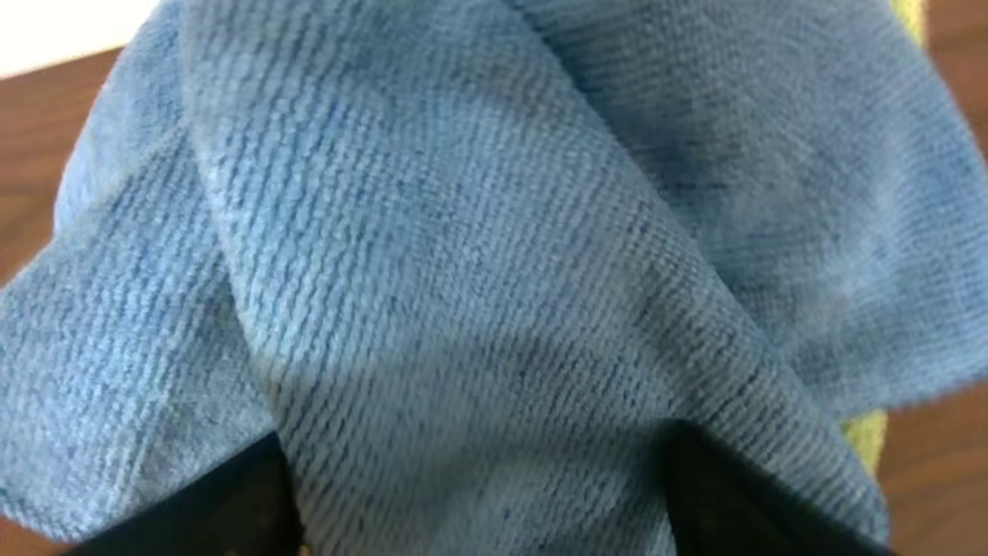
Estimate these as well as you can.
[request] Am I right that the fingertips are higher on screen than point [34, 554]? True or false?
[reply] True.
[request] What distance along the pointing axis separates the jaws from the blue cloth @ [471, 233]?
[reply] 0.006 m.
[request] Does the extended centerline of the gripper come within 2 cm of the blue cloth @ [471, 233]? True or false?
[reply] false
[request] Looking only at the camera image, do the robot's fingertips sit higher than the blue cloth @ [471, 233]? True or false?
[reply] False.
